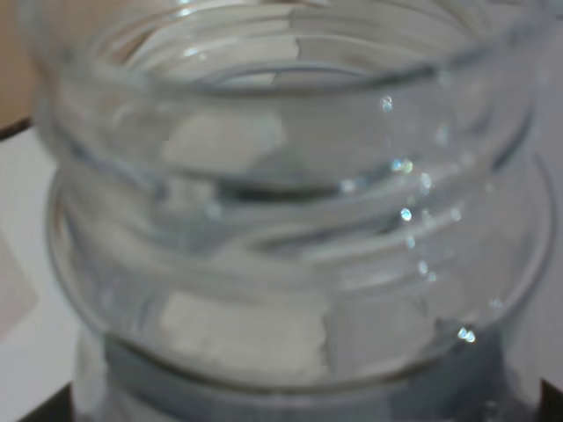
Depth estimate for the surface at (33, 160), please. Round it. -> 21 cm.
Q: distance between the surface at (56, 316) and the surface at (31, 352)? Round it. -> 2 cm.
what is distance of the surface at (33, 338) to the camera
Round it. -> 23 cm.
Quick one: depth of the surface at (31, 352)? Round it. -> 23 cm.
